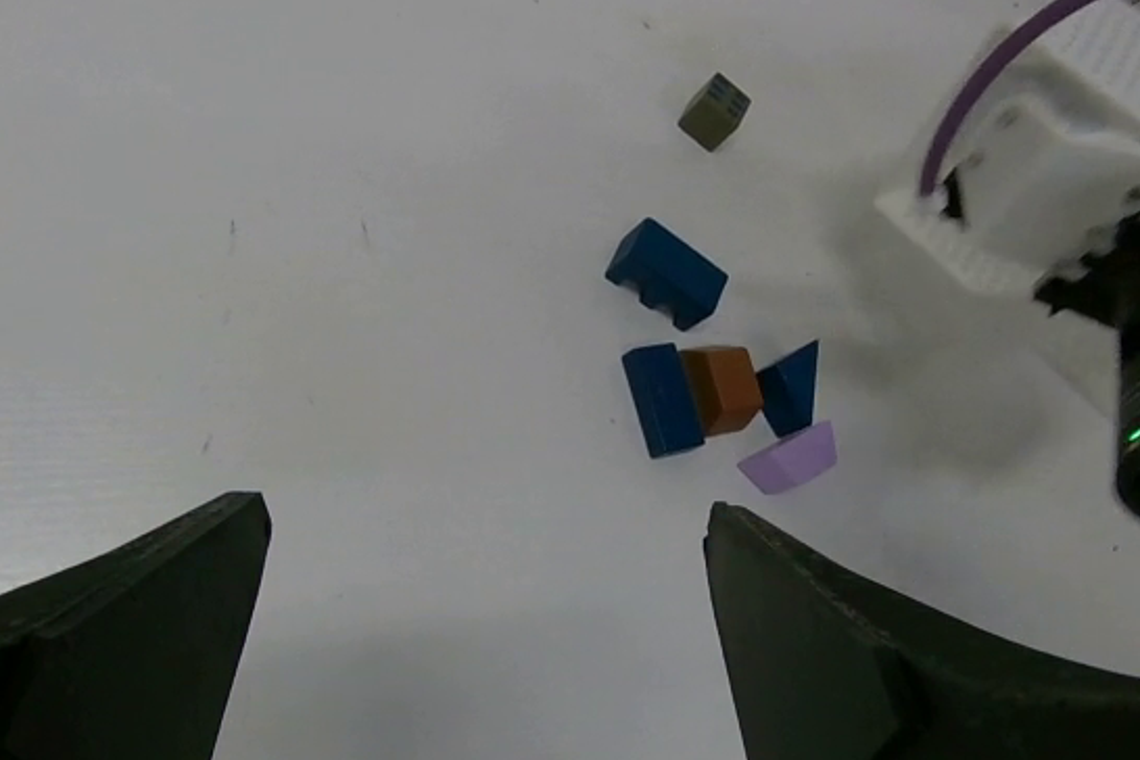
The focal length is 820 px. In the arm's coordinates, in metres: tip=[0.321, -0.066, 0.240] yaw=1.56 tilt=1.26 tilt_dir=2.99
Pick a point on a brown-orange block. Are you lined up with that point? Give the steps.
Brown-orange block: pixel (719, 374)
Going straight down, the gripper lands at: (281, 631)
Error right in the picture ≈ 0.215 m
Error up in the picture ≈ 0.147 m
Picture right, in the arm's axes = (cos(yaw), sin(yaw)) = (cos(1.56), sin(1.56)) = (0.011, 1.000)
Picture up, in the arm's axes = (-sin(yaw), cos(yaw)) = (-1.000, 0.011)
Move = error right · picture right + error up · picture up = 0.215 · (0.011, 1.000) + 0.147 · (-1.000, 0.011) = (-0.145, 0.217) m
New position = tip + move = (0.321, -0.066) + (-0.145, 0.217) = (0.176, 0.151) m
Distance to move = √((-0.145)² + 0.217²) = 0.261 m
Lined up (within 0.02 m)? 0.261 ≥ 0.02, so no
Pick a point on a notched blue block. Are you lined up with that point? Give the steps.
Notched blue block: pixel (790, 381)
Going straight down, the gripper lands at: (281, 631)
Error right in the picture ≈ 0.261 m
Error up in the picture ≈ 0.150 m
Picture right, in the arm's axes = (cos(yaw), sin(yaw)) = (cos(1.56), sin(1.56)) = (0.011, 1.000)
Picture up, in the arm's axes = (-sin(yaw), cos(yaw)) = (-1.000, 0.011)
Move = error right · picture right + error up · picture up = 0.261 · (0.011, 1.000) + 0.150 · (-1.000, 0.011) = (-0.147, 0.263) m
New position = tip + move = (0.321, -0.066) + (-0.147, 0.263) = (0.174, 0.197) m
Distance to move = √((-0.147)² + 0.263²) = 0.301 m
Lined up (within 0.02 m)? 0.301 ≥ 0.02, so no
